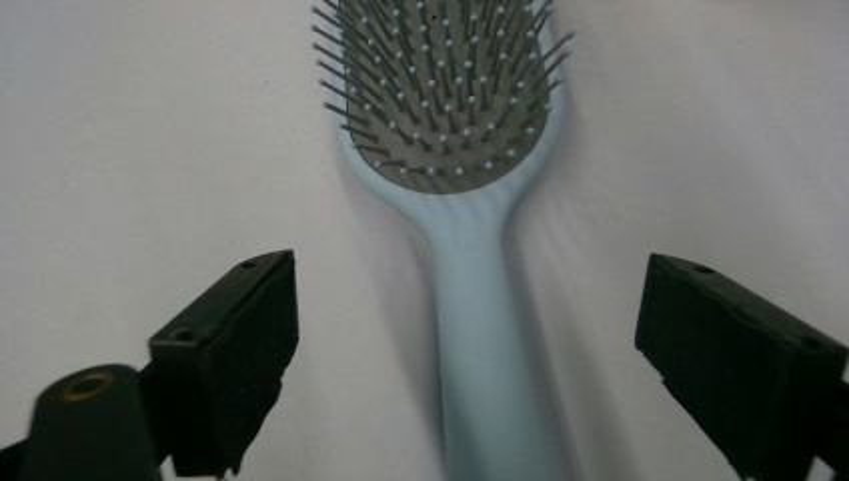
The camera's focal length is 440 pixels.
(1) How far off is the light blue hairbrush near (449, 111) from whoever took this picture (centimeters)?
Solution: 12.6
